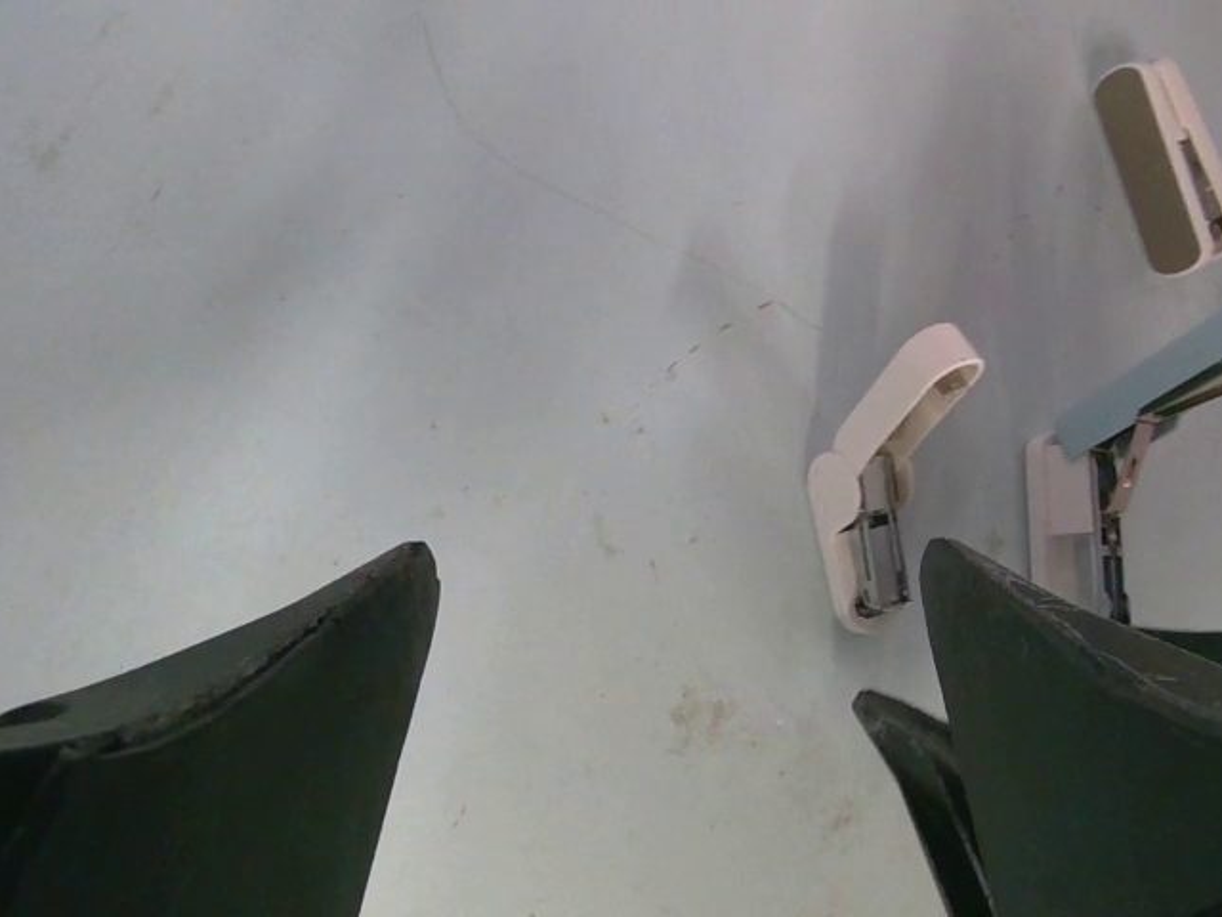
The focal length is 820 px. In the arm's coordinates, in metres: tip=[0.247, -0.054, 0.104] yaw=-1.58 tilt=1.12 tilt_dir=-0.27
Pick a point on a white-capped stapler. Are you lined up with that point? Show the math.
White-capped stapler: pixel (1165, 157)
Spot straight below the gripper: (517, 574)
Error right in the image ≈ 0.295 m
Error up in the image ≈ 0.197 m
Image right, in the arm's axes = (cos(yaw), sin(yaw)) = (cos(-1.58), sin(-1.58)) = (-0.009, -1.000)
Image up, in the arm's axes = (-sin(yaw), cos(yaw)) = (1.000, -0.009)
Move = error right · image right + error up · image up = 0.295 · (-0.009, -1.000) + 0.197 · (1.000, -0.009) = (0.194, -0.297) m
Target = tip + move = (0.247, -0.054) + (0.194, -0.297) = (0.441, -0.351) m
Length of the move = √(0.194² + (-0.297)²) = 0.355 m
Lined up (within 0.02 m)? 0.355 ≥ 0.02, so no
